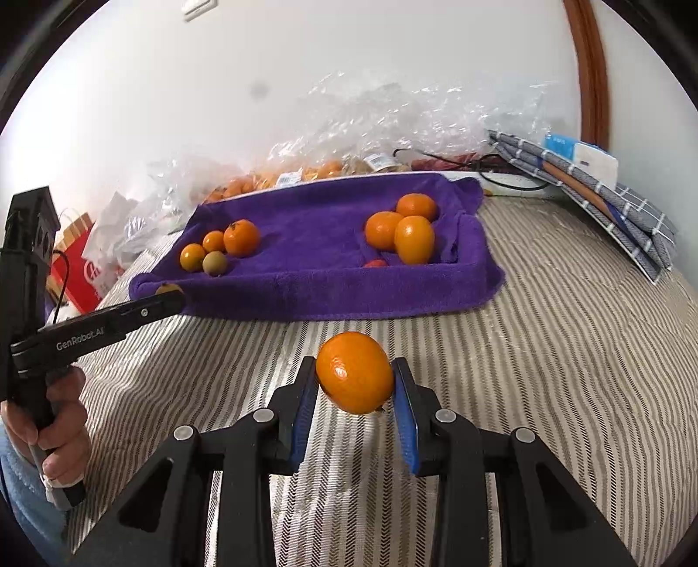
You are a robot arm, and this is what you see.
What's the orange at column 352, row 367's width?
29 millimetres
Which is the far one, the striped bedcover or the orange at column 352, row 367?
The striped bedcover
